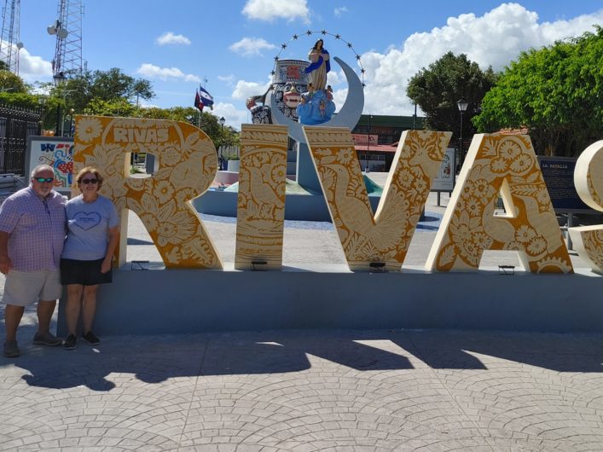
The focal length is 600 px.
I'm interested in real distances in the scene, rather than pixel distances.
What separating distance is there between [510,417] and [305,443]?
150cm

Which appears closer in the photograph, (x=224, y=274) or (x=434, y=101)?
(x=224, y=274)

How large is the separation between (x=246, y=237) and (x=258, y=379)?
1.81 meters

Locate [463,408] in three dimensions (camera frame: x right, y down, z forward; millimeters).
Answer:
(1187, 1335, 4294)

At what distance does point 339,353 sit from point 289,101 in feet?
56.0

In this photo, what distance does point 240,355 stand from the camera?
5.48 m

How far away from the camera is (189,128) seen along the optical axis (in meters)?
6.13

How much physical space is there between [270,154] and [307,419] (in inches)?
117

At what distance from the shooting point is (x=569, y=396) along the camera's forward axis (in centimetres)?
451

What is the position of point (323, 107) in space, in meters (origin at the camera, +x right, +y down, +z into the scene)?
(0.75, -3.95, 20.00)

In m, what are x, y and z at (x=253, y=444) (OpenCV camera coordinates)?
(-0.29, 1.35, 3.74)

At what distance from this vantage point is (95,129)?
614 cm

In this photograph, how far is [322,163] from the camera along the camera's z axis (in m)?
6.32

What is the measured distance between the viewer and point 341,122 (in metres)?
19.2

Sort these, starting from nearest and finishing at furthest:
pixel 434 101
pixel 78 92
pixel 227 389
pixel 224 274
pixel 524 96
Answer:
1. pixel 227 389
2. pixel 224 274
3. pixel 524 96
4. pixel 434 101
5. pixel 78 92

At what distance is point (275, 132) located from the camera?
6260 mm

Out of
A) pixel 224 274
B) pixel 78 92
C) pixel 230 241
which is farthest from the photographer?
pixel 78 92

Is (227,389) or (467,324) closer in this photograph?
(227,389)

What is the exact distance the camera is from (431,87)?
1629 inches

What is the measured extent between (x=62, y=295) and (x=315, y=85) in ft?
50.8

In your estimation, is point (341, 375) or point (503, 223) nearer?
point (341, 375)

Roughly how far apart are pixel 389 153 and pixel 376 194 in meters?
44.8

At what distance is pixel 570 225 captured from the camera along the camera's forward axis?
12.6 metres
